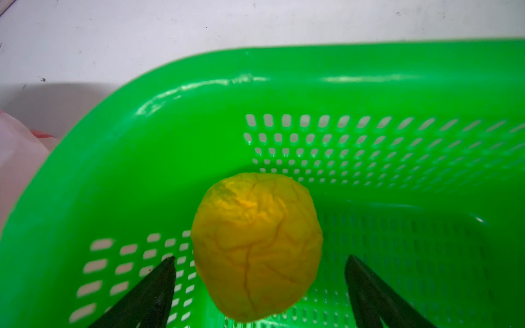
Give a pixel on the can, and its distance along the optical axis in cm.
can not found
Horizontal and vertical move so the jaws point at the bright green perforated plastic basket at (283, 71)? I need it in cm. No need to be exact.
right by 1 cm, then up by 8 cm
